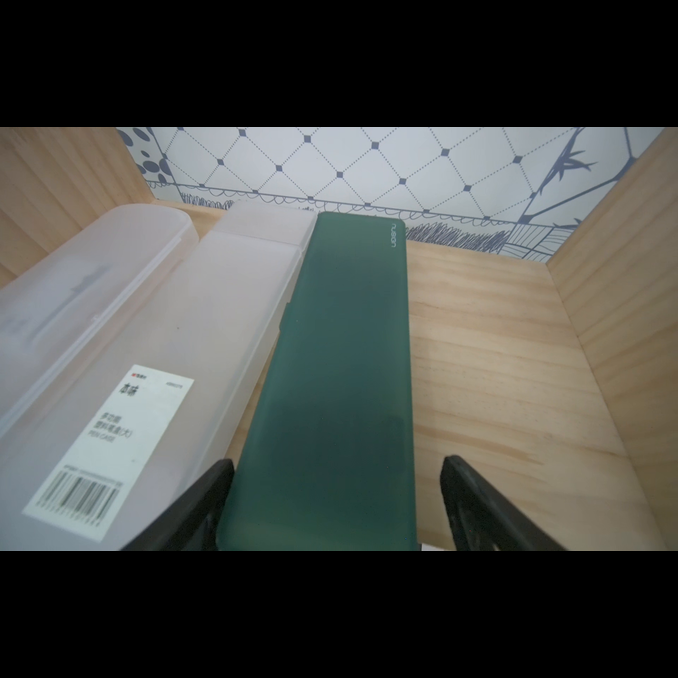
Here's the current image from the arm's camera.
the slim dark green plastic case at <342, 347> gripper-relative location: 2 millimetres to the right / 30 millimetres up / 40 millimetres forward
